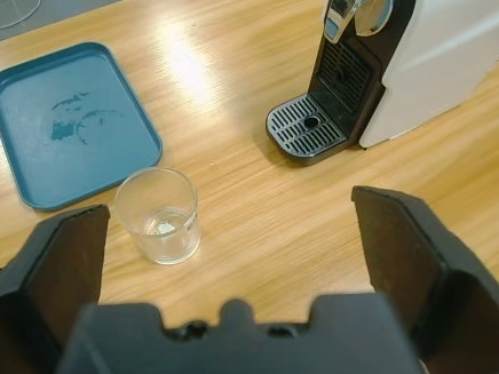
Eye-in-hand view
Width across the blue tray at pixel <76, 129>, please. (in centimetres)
17.2

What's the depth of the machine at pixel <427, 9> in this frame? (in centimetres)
25.8

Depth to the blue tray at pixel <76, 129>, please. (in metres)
0.430

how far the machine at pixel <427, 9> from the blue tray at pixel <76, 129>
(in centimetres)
38.8

